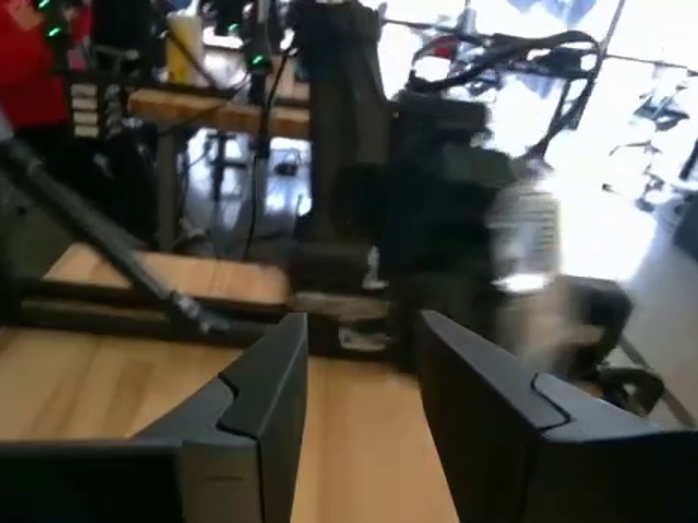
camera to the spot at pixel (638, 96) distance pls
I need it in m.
4.20

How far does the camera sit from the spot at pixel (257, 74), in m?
1.50

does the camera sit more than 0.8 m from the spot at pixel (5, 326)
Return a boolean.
False

